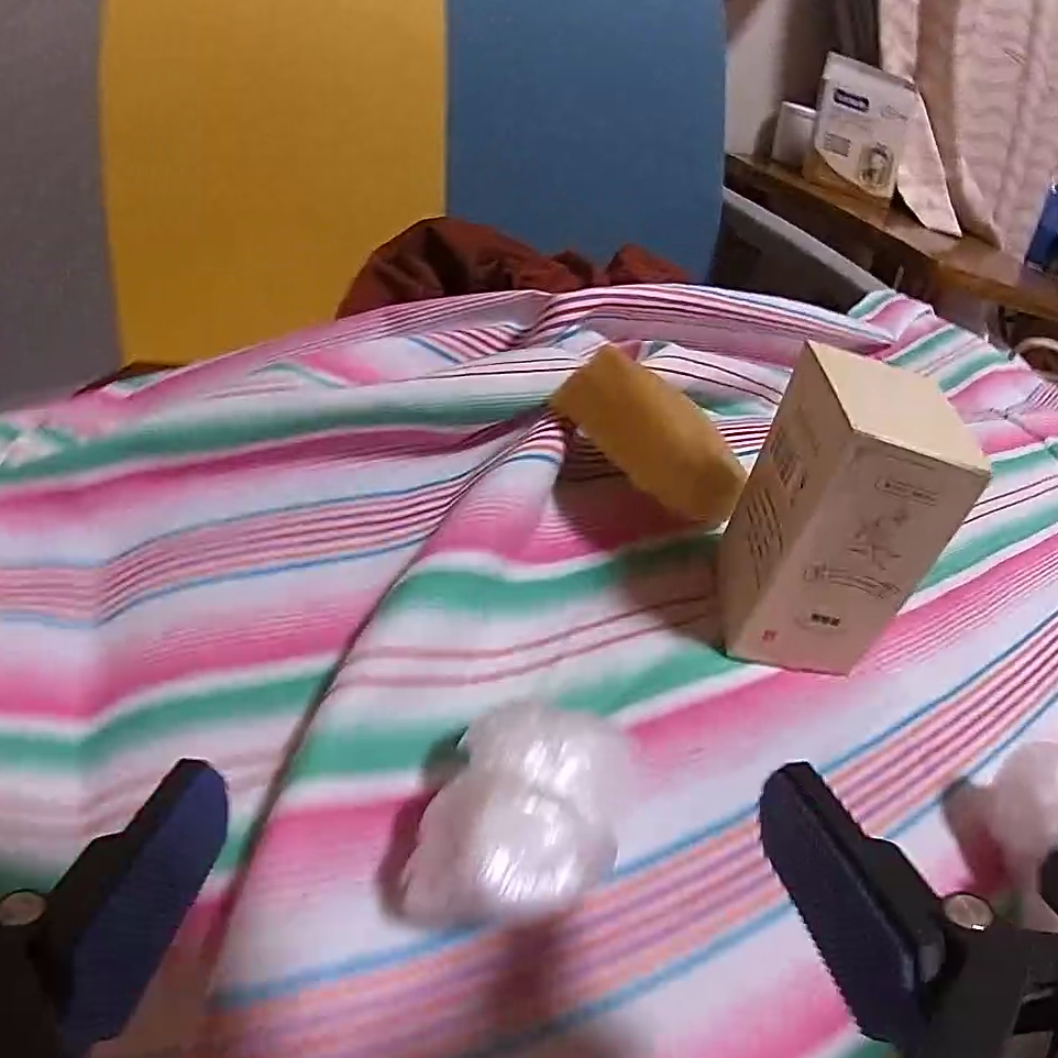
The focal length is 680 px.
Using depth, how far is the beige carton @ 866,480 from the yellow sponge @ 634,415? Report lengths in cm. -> Approximately 9.2 centimetres.
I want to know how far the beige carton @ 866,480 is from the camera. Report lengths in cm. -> Approximately 15.7 centimetres.
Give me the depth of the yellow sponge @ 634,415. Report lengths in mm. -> Approximately 229 millimetres.
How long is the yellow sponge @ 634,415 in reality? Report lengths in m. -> Approximately 0.074 metres.
